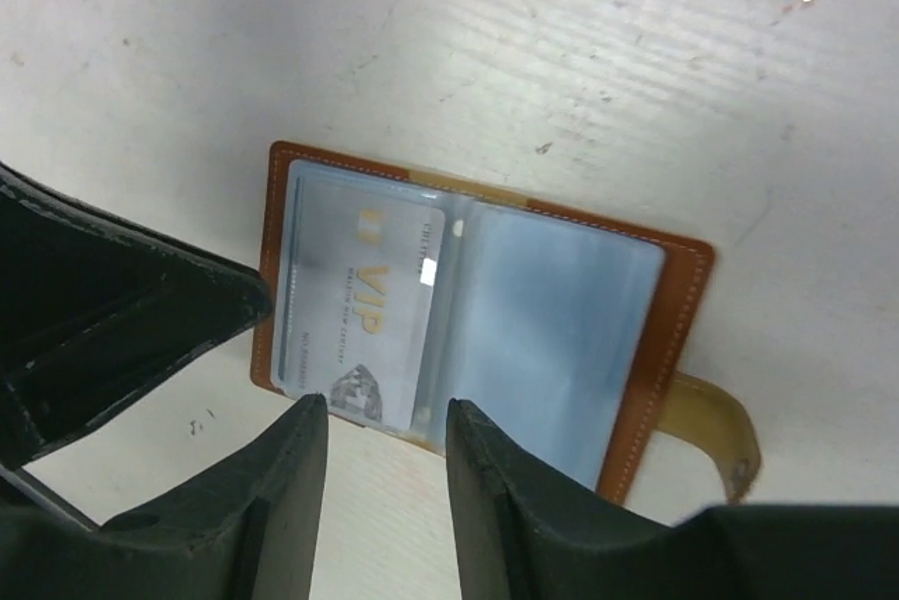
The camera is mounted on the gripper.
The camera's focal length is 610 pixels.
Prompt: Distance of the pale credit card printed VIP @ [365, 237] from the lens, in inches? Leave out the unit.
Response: 8.6

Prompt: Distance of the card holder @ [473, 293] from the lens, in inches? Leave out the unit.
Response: 8.1

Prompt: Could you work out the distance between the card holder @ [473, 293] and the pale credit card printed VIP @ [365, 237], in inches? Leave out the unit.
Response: 1.7

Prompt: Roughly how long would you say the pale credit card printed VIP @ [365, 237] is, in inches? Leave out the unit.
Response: 3.6

